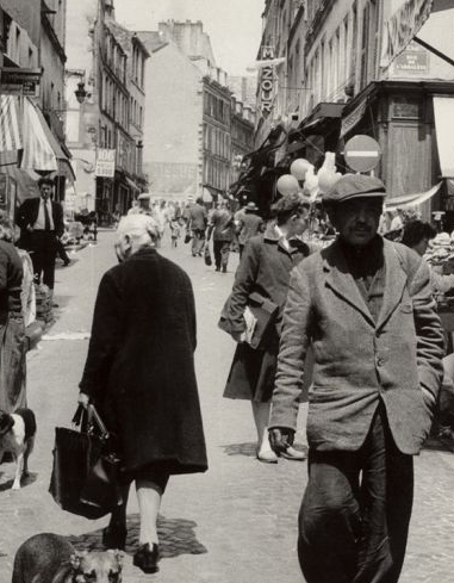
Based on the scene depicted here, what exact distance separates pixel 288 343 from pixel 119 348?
1.31 meters

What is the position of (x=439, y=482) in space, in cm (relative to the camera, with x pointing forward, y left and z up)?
(776, -151, -136)

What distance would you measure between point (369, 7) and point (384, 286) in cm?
1841

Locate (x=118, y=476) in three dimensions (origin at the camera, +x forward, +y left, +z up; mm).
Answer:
(5644, 563, -959)

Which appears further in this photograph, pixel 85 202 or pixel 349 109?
pixel 85 202

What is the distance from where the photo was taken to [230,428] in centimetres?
960

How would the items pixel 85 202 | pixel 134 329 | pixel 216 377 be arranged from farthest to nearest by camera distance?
pixel 85 202, pixel 216 377, pixel 134 329

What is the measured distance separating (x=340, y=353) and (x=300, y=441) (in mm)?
4491

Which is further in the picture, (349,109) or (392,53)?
(349,109)

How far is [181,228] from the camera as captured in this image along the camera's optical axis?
49.4 meters

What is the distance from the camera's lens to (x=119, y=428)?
224 inches

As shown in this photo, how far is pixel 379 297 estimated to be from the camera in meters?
4.61

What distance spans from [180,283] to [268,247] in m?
2.48

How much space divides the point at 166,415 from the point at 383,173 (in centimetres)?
1526

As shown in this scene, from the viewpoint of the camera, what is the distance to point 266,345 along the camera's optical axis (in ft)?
26.5

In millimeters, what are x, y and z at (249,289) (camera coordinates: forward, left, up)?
(8184, -170, 18)

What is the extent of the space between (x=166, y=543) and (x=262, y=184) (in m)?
39.1

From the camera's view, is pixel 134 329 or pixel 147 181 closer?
pixel 134 329

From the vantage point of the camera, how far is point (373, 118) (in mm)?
20571

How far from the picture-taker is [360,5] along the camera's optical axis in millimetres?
23047

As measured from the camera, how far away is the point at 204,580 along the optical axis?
537cm

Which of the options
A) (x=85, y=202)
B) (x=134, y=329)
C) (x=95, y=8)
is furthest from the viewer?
(x=85, y=202)

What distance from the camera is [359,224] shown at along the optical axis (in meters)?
4.56
